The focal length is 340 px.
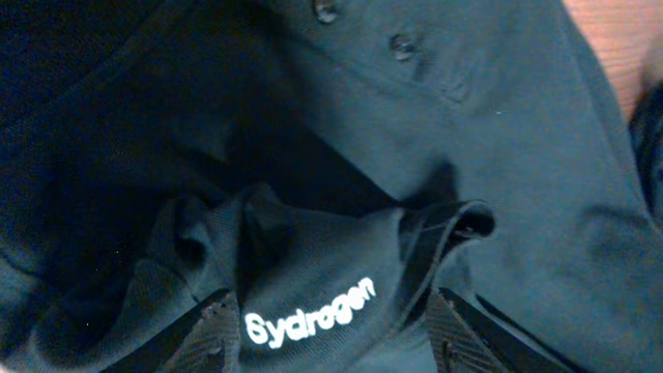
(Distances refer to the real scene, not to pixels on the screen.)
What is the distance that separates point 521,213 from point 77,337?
0.24 meters

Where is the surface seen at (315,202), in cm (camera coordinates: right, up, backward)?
(-0.9, -0.7, -15.9)

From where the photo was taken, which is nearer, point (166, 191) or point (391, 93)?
point (166, 191)

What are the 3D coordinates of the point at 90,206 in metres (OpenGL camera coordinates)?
(-0.085, -0.007, -0.117)

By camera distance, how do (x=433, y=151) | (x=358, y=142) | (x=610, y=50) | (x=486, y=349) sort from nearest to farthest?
(x=486, y=349) < (x=358, y=142) < (x=433, y=151) < (x=610, y=50)

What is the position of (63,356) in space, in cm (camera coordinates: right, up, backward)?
(-8.0, -5.0, -9.8)

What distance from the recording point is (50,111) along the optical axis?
0.357 feet

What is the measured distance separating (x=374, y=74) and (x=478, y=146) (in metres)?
0.08

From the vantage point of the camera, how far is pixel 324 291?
0.379 feet

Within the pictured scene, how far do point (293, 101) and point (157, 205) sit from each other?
0.229 feet

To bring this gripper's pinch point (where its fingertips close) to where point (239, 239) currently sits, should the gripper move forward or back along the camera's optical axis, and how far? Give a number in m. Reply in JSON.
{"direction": "forward", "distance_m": 0.030}

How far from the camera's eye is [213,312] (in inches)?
3.08

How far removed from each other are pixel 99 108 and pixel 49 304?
69 mm

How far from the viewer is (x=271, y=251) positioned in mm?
123

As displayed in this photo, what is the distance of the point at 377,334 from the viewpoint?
130 millimetres

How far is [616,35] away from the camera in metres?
0.27

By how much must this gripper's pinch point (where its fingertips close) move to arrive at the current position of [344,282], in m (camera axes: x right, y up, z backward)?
(0.005, 0.000, -0.024)

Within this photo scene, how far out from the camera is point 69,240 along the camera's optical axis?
11.5cm

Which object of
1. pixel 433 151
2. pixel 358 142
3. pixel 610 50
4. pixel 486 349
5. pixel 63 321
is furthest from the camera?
pixel 610 50

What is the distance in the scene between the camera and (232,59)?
0.439 feet

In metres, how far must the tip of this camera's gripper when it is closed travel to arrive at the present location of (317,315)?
0.02

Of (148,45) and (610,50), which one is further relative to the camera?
(610,50)

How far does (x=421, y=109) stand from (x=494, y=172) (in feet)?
0.23

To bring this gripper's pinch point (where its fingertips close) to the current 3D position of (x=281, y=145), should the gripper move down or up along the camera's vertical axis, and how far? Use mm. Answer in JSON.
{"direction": "up", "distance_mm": 52}

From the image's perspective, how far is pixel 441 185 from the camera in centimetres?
19.5

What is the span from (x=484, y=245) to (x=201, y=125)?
18.1cm

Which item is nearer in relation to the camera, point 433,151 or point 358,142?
point 358,142
